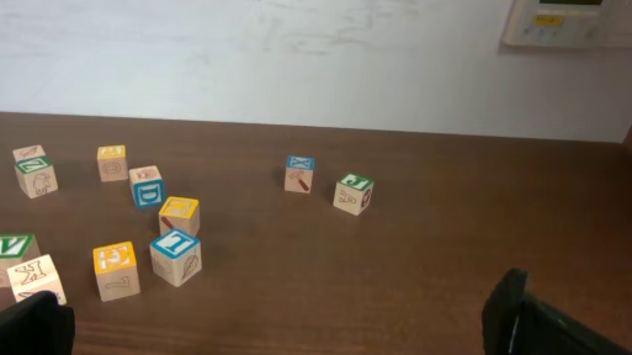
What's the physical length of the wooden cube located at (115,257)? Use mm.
It comes to about 40 millimetres.

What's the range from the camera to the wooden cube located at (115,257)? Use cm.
It's about 31.3 centimetres away.

